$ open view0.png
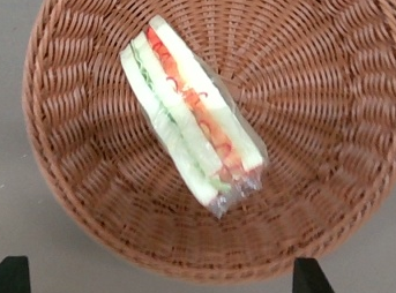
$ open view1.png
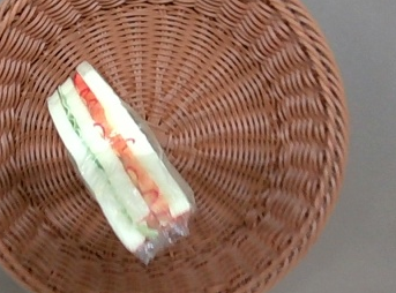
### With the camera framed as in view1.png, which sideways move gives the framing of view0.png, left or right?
Left

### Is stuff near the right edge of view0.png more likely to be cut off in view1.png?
No

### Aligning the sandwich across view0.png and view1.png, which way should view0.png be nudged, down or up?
Down

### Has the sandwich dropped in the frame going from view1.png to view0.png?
No

